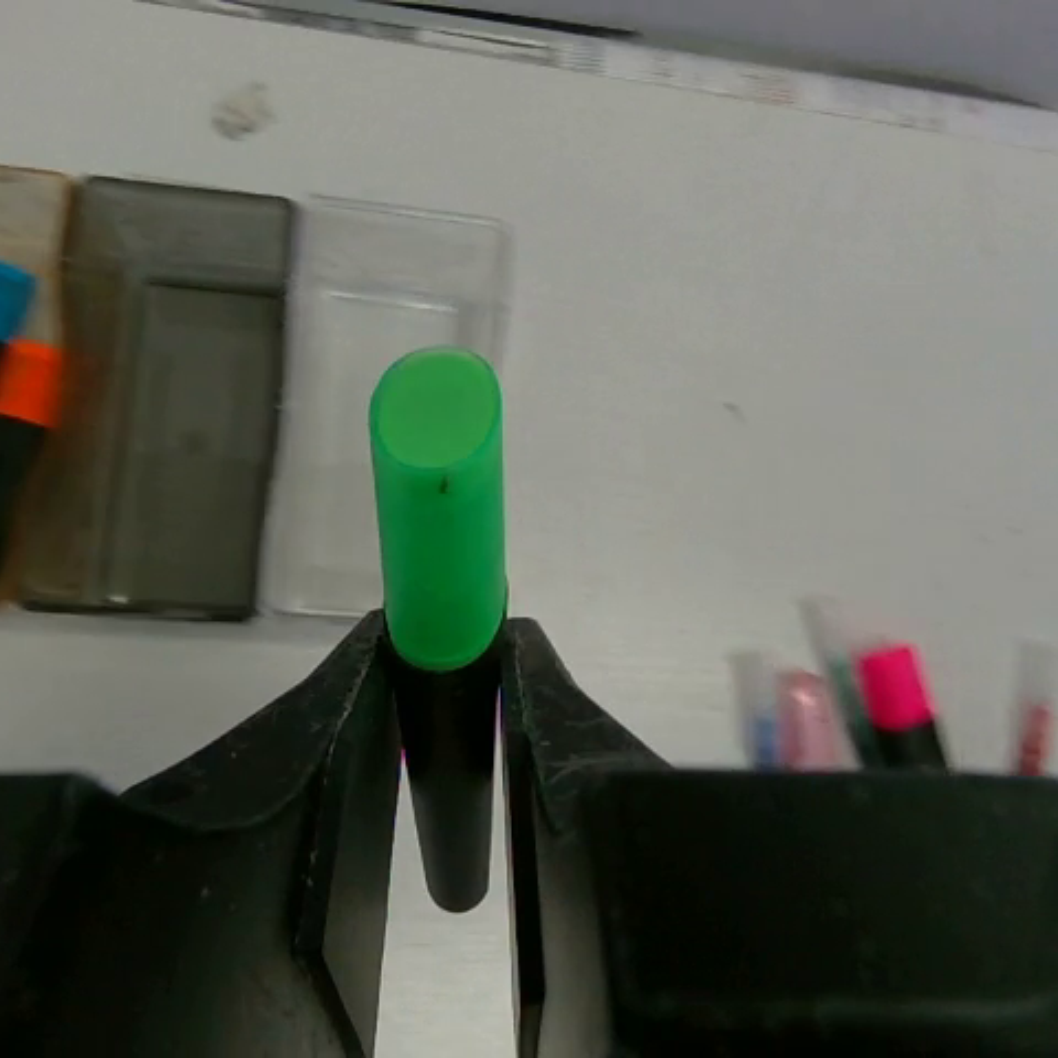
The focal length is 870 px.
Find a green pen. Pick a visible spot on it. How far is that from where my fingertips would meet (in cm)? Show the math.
Where the fingertips would meet: at (454, 634), depth ~ 14.9 cm
Green pen: at (437, 406), depth ~ 10.1 cm
Forward = object depth - fingertip depth = 10.1 - 14.9 = -4.8 cm
Right of the fingertips ~ 0.0 cm
Down from the fingertips ~ -3.2 cm
Distance = sqrt(forward**2 + right**2 + down**2) = sqrt((-4.8)**2 + 0.0**2 + (-3.2)**2) = 5.8 cm
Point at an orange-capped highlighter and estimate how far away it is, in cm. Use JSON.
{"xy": [14, 419], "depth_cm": 33.2}
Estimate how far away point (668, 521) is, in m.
0.392
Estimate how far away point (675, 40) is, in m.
0.444
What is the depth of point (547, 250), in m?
0.408
